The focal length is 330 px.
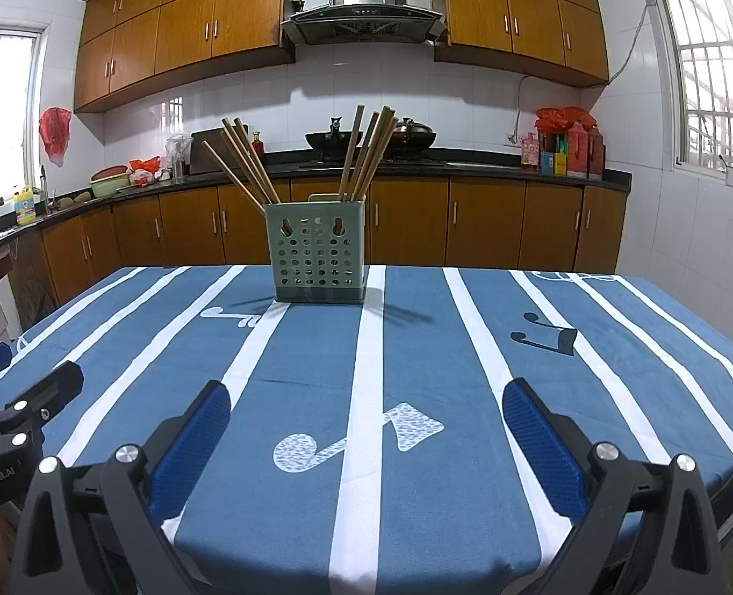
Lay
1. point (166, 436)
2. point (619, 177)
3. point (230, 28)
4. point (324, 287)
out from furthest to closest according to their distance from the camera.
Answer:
point (619, 177)
point (230, 28)
point (324, 287)
point (166, 436)

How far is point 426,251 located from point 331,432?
145.2 cm

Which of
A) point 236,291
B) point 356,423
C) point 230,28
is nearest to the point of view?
point 356,423

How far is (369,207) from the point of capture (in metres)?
1.52

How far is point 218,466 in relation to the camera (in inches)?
8.13

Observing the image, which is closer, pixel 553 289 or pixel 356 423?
pixel 356 423

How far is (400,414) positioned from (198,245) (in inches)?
64.80

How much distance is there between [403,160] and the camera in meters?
1.65

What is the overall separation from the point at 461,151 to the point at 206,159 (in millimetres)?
1665

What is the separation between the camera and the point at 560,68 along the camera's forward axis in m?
1.39

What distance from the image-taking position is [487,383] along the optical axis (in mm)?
297

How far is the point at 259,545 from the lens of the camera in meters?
0.15

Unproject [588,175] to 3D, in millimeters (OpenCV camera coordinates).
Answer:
(1379, -751, 1613)

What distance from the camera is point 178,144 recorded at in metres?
1.72

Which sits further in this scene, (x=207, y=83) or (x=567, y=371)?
(x=207, y=83)

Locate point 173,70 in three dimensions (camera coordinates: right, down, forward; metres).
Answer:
(-1.141, -1.330, 1.348)

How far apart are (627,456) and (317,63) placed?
225.6 cm

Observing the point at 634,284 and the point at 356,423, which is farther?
the point at 634,284

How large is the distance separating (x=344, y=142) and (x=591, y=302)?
57.15 inches

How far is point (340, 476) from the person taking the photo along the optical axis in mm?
208

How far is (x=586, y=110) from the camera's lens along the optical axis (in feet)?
5.48

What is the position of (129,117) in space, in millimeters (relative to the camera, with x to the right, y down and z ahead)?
(-1795, -1346, 1730)

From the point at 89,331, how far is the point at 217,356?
25.3 cm
